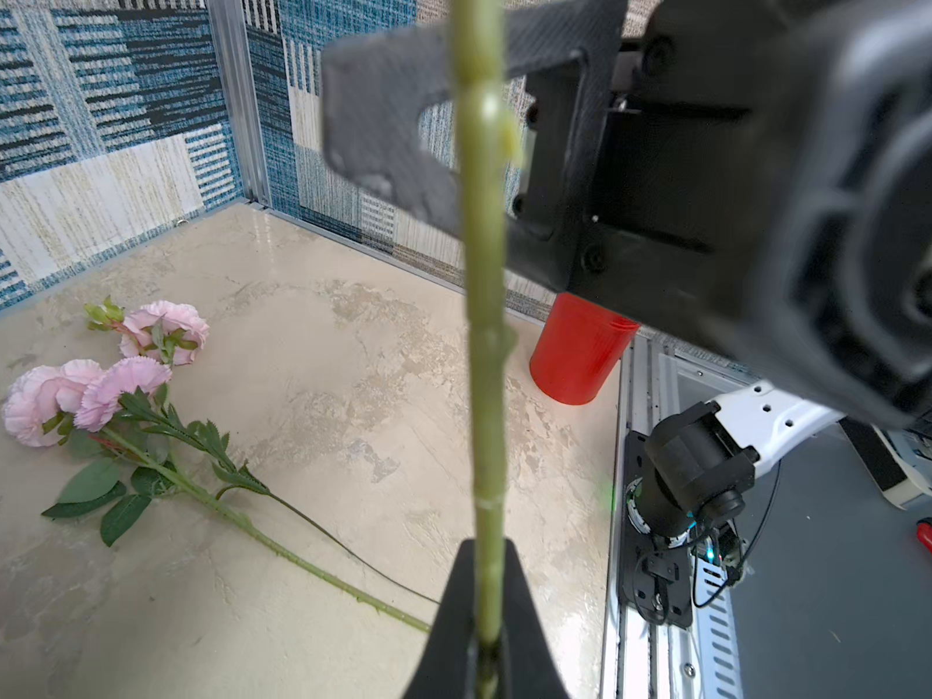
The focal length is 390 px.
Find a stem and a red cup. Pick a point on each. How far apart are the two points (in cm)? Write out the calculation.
Stem: pixel (182, 482), depth ≈ 35.1 cm
Red cup: pixel (586, 336), depth ≈ 46.6 cm
Offset in the image plane ≈ 40.8 cm
Depth offset = 46.6 - 35.1 = 11.5 cm
Straight-line distance = √(offset in the image plane² + depth offset²) = √(40.8² + 11.5²) = 42.4 cm
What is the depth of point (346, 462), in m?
0.413
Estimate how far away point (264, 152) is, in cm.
71.8
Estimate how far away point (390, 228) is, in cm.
71.8
